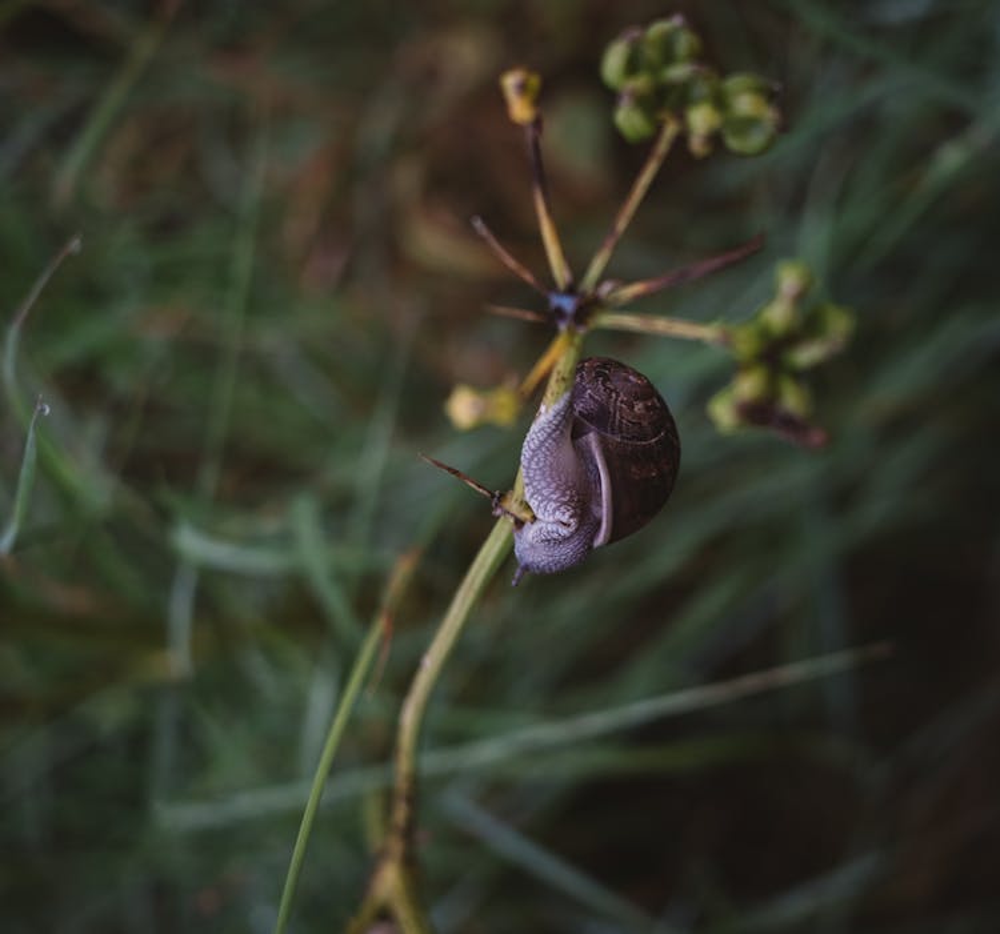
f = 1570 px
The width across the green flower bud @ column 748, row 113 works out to 0.7 centimeters.
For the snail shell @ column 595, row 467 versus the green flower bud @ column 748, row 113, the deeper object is the green flower bud.
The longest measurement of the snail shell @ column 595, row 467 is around 2.7 centimeters.
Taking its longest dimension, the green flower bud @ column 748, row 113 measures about 1.1 centimeters.
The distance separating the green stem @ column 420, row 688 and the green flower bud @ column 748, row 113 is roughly 8.8 centimeters.
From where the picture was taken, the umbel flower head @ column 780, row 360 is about 21.2 centimeters away.
